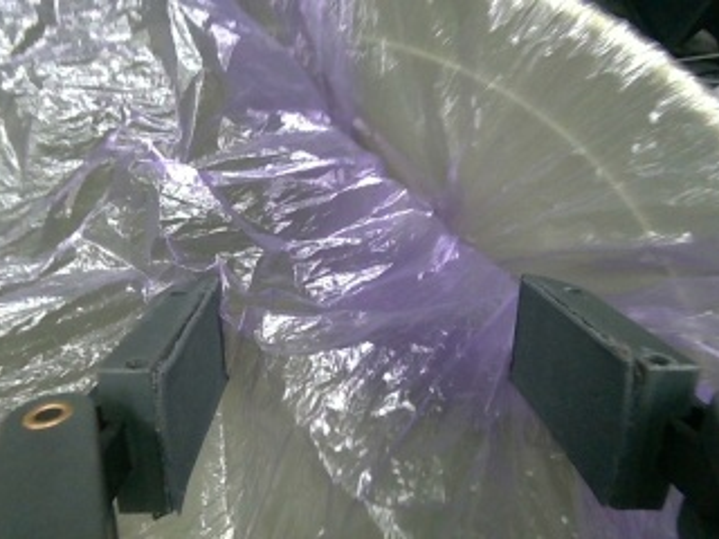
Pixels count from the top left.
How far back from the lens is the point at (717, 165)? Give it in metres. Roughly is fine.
0.13 m
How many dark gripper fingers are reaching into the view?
Two
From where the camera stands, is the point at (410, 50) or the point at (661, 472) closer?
The point at (661, 472)
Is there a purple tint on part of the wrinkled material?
Yes, there is
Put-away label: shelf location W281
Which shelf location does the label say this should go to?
The label says it should go to shelf location W281.
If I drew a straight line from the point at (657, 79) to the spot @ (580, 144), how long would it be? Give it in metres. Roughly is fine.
0.03 m
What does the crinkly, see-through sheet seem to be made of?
Thin plastic film
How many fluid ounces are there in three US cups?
There are 24 US fluid ounces in three US cups.
